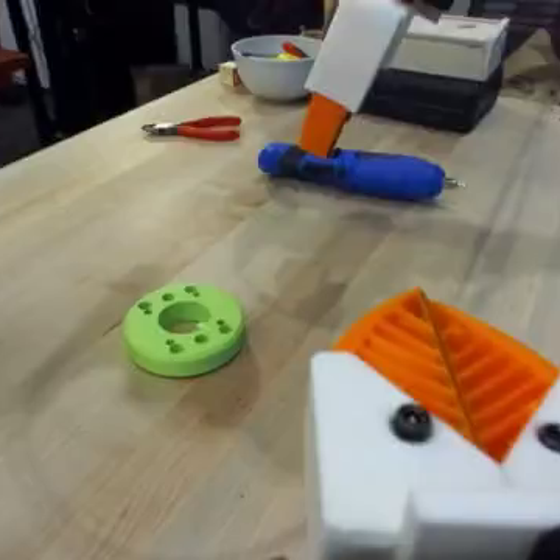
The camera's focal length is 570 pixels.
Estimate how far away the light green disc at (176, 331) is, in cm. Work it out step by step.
True size ≈ 8.7 cm
Edges: (123, 331), (245, 331)
Size in pixels = 245 - 123 = 122 px
Depth = focal length × true size / size in pixels = 570 × 8.7 / 122 = 40.6 cm
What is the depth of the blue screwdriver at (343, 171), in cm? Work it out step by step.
True size ≈ 22.9 cm
Edges: (258, 163), (457, 183)
Size in pixels = √((457 - 258)² + (183 - 163)²) = 200 px
Depth = focal length × true size / size in pixels = 570 × 22.9 / 200 = 65.3 cm
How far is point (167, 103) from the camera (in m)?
0.869
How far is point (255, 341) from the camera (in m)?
0.429
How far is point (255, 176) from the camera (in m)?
0.662
